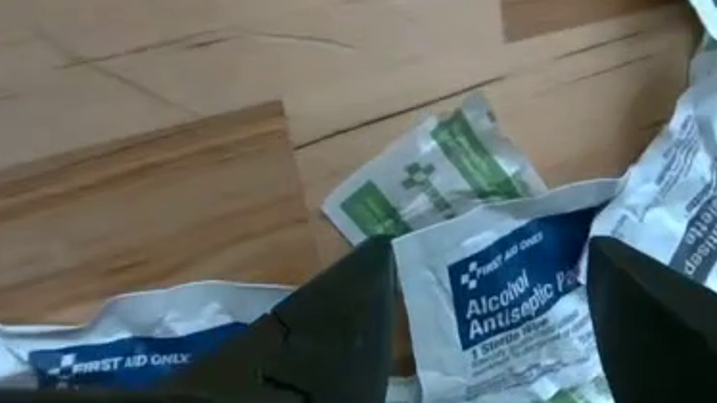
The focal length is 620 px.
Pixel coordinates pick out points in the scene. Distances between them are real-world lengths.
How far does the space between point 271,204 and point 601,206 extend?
67 millimetres

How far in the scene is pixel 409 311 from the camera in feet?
0.387

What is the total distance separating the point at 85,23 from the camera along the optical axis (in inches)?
3.33

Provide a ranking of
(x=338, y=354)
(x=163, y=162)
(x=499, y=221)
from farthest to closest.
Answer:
(x=499, y=221) → (x=163, y=162) → (x=338, y=354)

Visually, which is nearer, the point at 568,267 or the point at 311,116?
the point at 311,116

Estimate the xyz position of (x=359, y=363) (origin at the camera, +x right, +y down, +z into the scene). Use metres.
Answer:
(0.000, 0.020, 0.080)

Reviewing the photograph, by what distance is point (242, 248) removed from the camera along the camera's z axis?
10.4 cm

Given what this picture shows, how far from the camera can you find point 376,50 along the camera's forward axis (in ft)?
0.320

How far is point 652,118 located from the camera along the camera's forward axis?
120 millimetres

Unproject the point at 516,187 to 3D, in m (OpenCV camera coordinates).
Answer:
(0.030, -0.003, 0.115)

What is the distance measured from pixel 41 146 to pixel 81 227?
13 mm

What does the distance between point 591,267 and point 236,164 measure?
58 mm

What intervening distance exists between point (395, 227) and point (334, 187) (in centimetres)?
1.4

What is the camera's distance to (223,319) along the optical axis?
0.107 metres

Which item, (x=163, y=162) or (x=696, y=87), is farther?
(x=696, y=87)

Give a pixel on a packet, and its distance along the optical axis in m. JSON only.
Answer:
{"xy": [505, 288], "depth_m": 0.122}

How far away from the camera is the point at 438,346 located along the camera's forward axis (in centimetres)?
12.3

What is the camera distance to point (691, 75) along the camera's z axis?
4.70 inches
